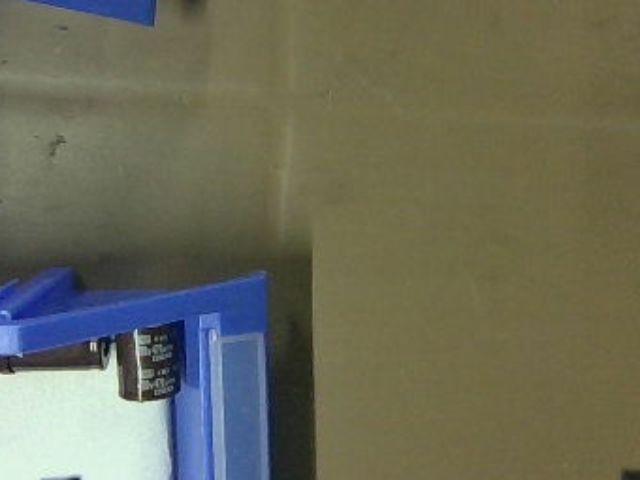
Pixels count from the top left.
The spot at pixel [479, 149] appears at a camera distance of 45.9 cm.
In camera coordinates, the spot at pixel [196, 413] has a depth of 40.5 cm.
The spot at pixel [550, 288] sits 47.4 cm from the camera.
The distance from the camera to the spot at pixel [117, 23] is 43.6 cm.
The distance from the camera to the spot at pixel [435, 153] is 45.8 cm.
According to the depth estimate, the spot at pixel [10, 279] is 45.1 cm from the camera.
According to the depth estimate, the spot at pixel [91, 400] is 44.0 cm from the camera.
